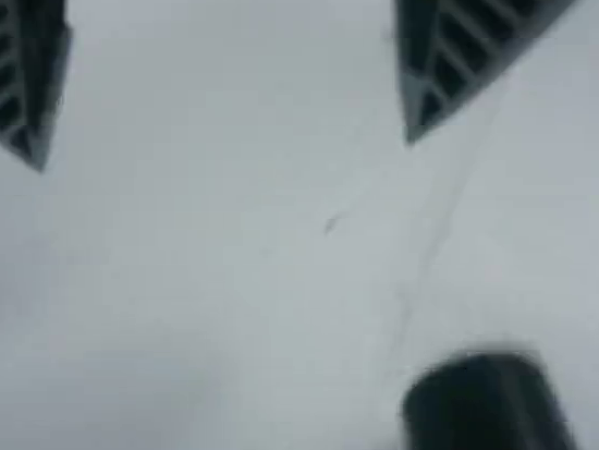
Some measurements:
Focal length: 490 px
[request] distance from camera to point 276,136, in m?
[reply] about 0.143 m
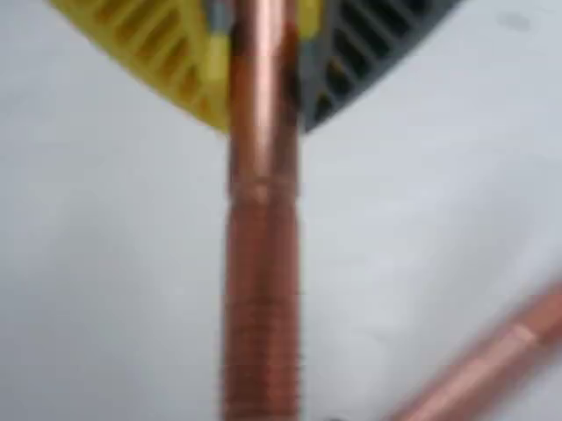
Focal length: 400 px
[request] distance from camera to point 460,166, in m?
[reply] about 0.184 m
